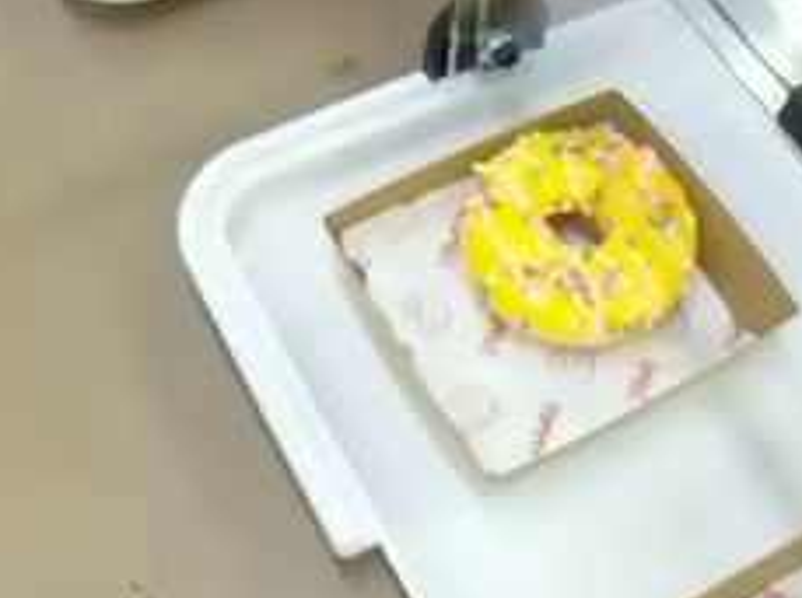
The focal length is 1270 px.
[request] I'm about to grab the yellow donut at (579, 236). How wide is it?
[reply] 9.1 centimeters or so.
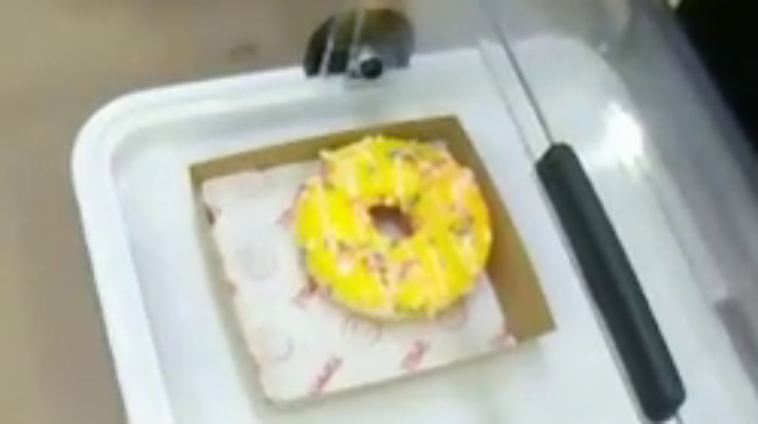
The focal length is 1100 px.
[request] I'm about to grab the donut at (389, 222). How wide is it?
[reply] 9.4 centimeters or so.
